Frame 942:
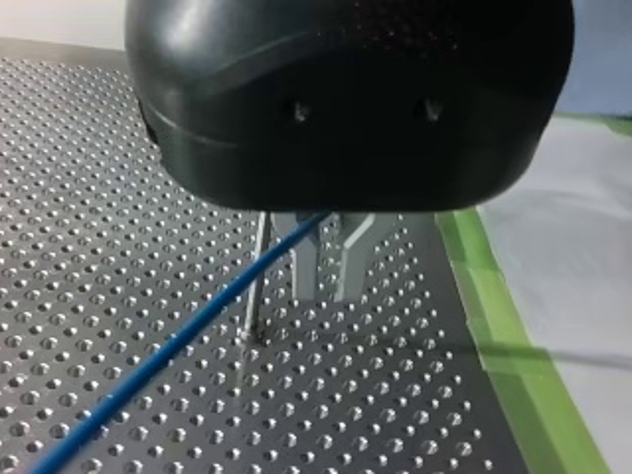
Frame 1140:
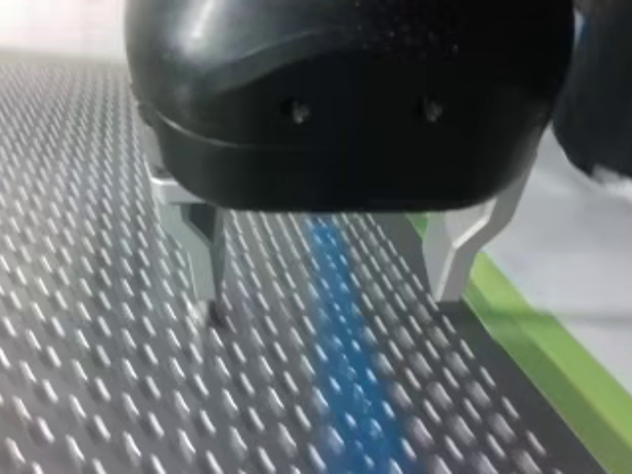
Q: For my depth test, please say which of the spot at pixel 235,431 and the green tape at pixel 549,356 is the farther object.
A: green tape at pixel 549,356
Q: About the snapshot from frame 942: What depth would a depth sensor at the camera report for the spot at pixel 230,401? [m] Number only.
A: 0.337
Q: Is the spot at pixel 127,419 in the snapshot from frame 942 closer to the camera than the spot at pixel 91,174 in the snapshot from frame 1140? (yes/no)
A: Yes.
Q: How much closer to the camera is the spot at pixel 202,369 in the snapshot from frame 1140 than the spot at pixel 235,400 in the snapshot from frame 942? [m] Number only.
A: 0.077
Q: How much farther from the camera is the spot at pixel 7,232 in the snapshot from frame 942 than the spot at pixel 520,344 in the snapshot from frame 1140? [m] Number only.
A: 0.093
